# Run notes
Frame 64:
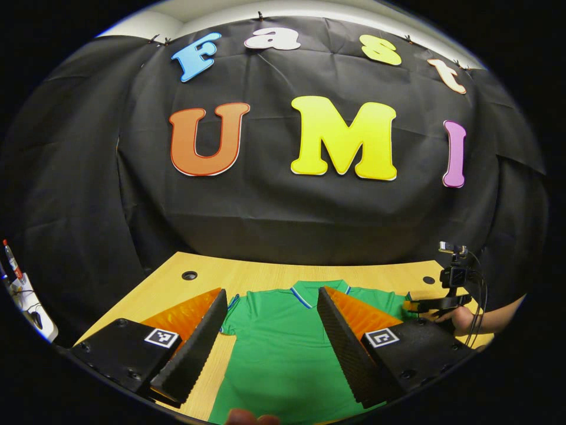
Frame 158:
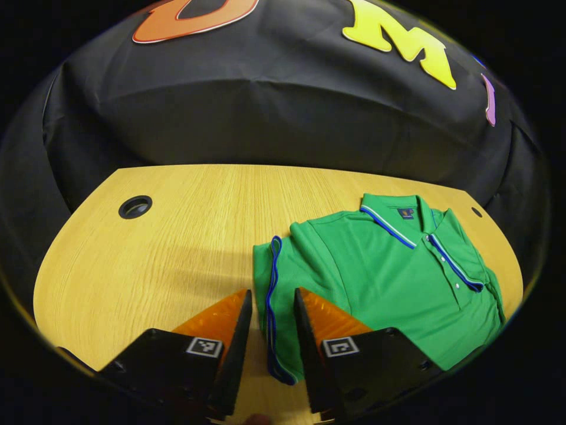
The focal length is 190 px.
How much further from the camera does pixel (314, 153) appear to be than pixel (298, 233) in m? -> 0.150 m
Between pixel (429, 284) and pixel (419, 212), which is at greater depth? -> pixel (419, 212)
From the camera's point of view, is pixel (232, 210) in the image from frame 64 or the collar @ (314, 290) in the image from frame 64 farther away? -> pixel (232, 210) in the image from frame 64
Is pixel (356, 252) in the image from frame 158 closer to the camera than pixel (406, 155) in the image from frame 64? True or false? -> true
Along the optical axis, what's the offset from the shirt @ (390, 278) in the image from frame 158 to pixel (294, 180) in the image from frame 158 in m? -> 0.146 m
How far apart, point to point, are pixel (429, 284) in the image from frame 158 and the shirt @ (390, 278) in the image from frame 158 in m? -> 0.057 m
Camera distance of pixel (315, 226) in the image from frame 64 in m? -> 0.594 m
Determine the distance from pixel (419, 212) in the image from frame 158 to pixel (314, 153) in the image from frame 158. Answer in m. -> 0.235 m
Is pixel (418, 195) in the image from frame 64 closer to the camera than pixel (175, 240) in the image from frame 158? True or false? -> false
